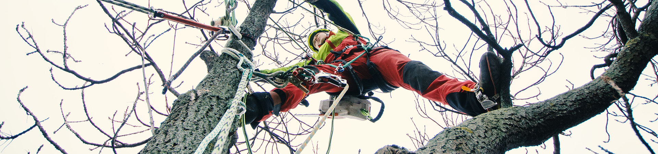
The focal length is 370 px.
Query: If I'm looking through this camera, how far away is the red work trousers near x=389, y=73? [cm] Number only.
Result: 267.0
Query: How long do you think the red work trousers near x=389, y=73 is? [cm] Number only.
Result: 137.0
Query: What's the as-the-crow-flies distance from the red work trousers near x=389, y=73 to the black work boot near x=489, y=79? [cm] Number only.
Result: 99.3
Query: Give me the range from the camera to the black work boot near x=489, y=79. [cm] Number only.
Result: 172.8
